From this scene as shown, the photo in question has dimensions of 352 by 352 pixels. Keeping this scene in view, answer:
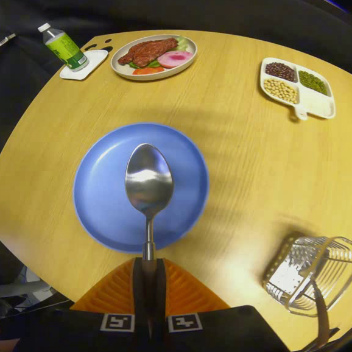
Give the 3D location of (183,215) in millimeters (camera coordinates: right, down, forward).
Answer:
(11, 58, 256)

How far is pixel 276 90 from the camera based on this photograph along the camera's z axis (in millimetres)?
297

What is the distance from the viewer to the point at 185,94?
34.1 cm

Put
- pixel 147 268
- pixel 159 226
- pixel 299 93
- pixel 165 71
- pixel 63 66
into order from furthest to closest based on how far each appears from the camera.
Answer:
pixel 63 66
pixel 165 71
pixel 299 93
pixel 159 226
pixel 147 268

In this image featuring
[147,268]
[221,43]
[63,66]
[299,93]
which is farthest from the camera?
[63,66]

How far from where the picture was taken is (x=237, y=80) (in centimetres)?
33.9

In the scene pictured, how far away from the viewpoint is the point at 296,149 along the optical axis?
0.269 m

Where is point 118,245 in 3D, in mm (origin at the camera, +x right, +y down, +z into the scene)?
(-76, 107, 246)

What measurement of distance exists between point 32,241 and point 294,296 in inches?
16.41

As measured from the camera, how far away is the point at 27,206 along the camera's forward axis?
31.3 centimetres

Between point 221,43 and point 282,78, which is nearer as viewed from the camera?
point 282,78

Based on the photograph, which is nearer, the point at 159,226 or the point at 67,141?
the point at 159,226

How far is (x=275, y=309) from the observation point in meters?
0.193

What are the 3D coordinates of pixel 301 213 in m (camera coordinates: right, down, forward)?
(0.177, 0.057, 0.235)

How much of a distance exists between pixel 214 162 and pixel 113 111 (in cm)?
22.3

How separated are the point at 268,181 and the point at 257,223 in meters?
0.069

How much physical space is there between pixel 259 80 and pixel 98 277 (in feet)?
1.622

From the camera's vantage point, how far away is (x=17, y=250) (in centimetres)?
28.6

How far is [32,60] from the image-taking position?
22.88 inches

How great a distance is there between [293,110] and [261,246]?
0.870 ft

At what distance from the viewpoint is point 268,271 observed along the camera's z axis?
21.8 cm

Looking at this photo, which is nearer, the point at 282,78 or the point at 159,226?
the point at 159,226

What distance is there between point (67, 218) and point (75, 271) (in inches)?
4.15
